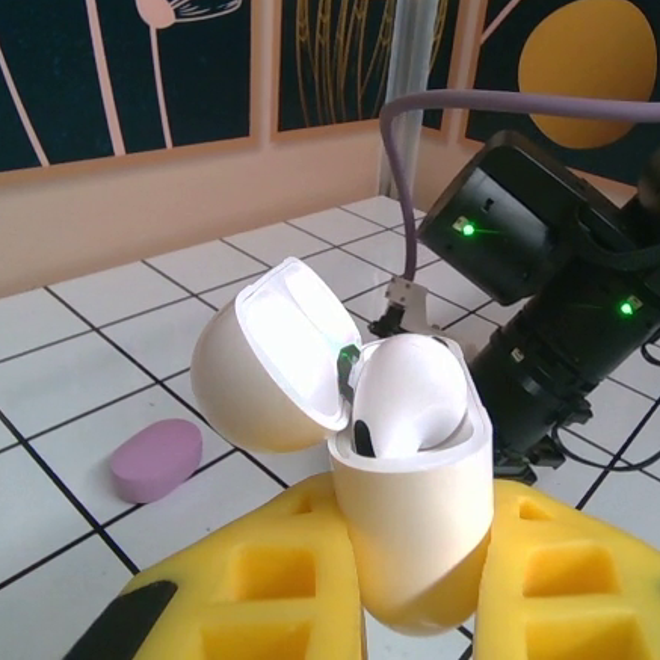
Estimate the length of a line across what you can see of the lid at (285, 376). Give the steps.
Real size: about 2.0 cm
Endpoints: (230, 302), (328, 434)
Size in the image = sqrt((328 - 230)^2 + (434 - 302)^2) = 164 px
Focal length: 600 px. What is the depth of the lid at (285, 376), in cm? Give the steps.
Distance = focal length * real size / size in the image = 600 * 2.0 / 164 = 7.3 cm
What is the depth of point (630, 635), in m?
0.06
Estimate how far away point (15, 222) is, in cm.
53.8
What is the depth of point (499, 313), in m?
0.63
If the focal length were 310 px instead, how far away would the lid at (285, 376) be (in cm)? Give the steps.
Distance = focal length * real size / size in the image = 310 * 2.0 / 164 = 3.8 cm
